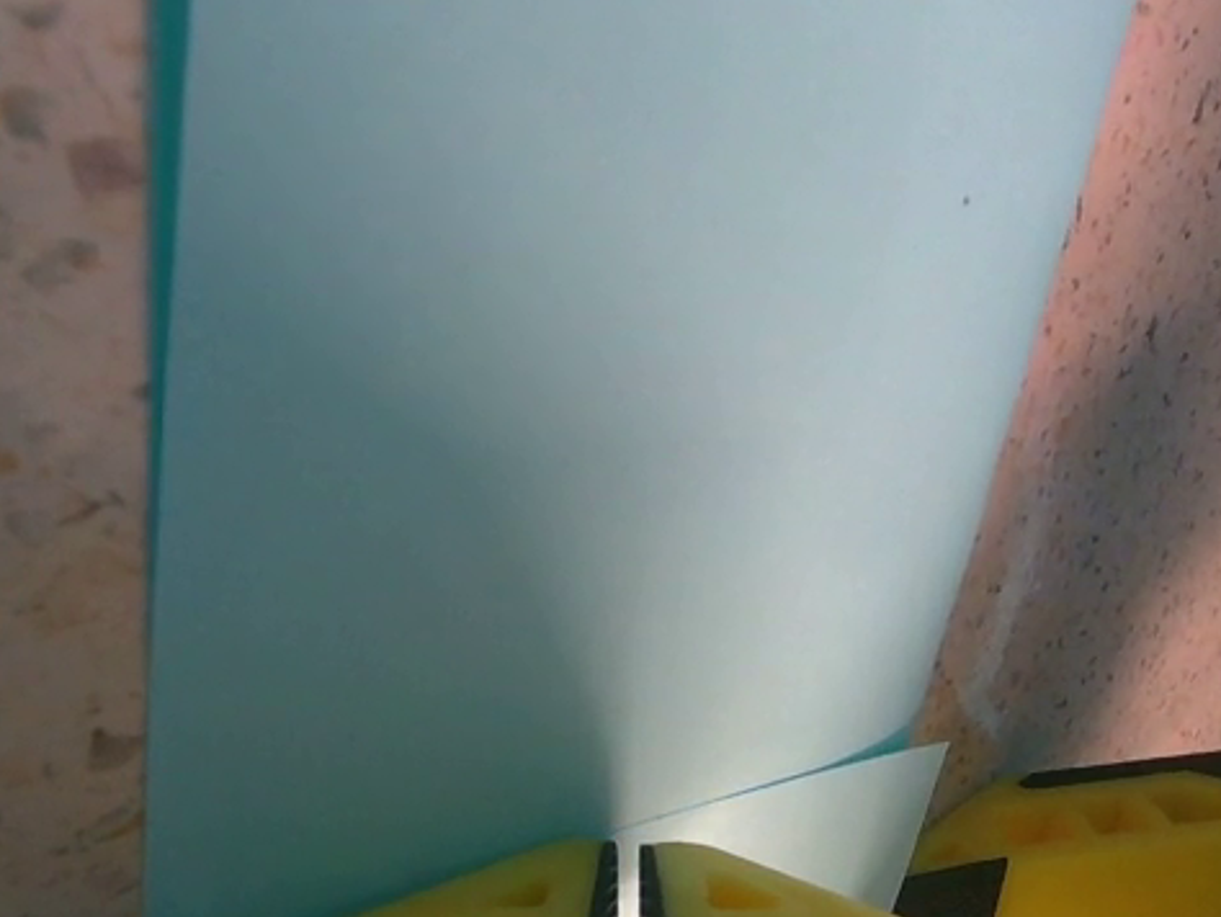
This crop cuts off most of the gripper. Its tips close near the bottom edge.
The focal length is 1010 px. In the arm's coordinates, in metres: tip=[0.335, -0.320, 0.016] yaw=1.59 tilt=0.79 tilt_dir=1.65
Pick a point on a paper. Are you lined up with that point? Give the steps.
Paper: at (619, 238)
Where the gripper would land, going straight down: (594, 861)
Gap right in the picture ≈ 0.003 m
Gap up in the picture ≈ 0.058 m
Picture right, in the arm's axes = (cos(yaw), sin(yaw)) = (cos(1.59), sin(1.59)) = (-0.019, 1.000)
Picture up, in the arm's axes = (-sin(yaw), cos(yaw)) = (-1.000, -0.019)
Move = gap right × picture right + gap up × picture up = 0.003 × (-0.019, 1.000) + 0.058 × (-1.000, -0.019) = (-0.058, 0.002) m
New position = tip + move = (0.335, -0.320) + (-0.058, 0.002) = (0.277, -0.318) m
Length of the move = √((-0.058)² + 0.002²) = 0.058 m
Lined up (within 0.02 m)? 0.058 ≥ 0.02, so no
